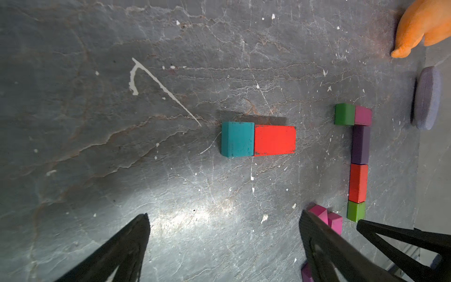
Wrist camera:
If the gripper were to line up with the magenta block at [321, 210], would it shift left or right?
Right

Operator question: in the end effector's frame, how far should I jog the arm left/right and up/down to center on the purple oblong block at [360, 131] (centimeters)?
22.9 centimeters right, 2.7 centimeters down

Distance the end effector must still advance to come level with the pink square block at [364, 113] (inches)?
7.3 inches

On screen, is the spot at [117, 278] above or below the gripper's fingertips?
Below

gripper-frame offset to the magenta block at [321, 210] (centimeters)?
13.5 centimeters right, 9.9 centimeters down, 8.9 centimeters forward

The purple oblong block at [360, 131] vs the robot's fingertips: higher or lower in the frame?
Higher

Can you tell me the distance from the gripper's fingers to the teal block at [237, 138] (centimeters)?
6.9 centimeters

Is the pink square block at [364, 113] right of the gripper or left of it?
Right

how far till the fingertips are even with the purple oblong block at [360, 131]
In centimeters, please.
17.6 centimeters

